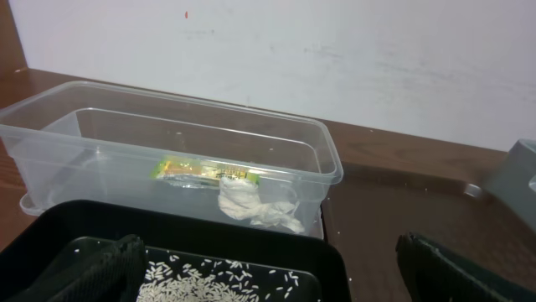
**Question:** How far apart are the fingertips and the black tray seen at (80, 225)? Reply in plain English.
**Answer:** It measures 10 in.

